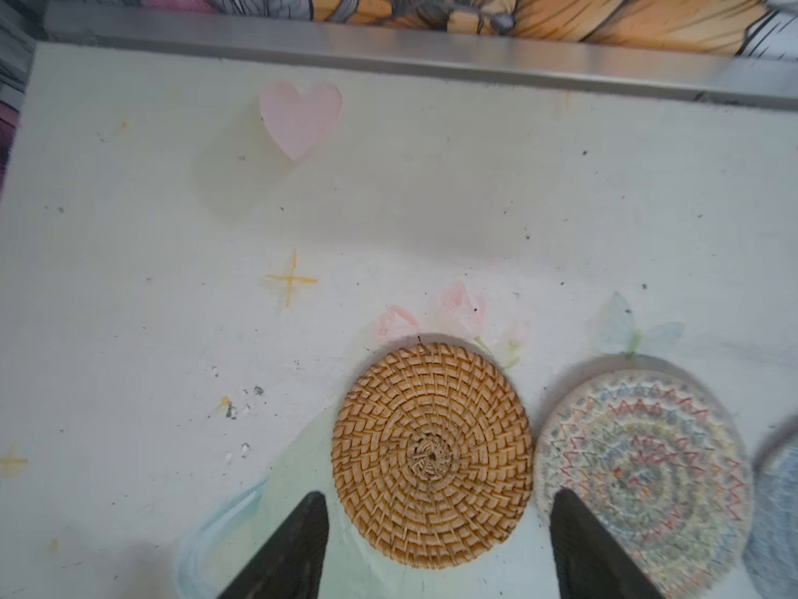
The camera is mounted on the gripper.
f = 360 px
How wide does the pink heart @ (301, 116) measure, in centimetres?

4.6cm

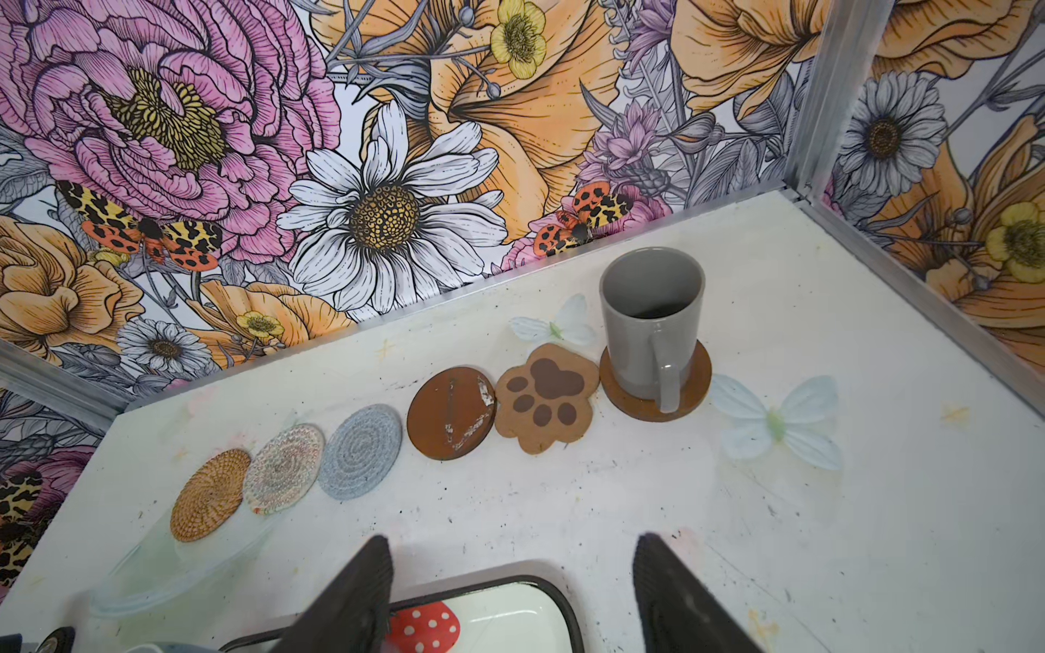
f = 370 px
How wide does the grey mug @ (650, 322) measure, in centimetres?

7.4cm

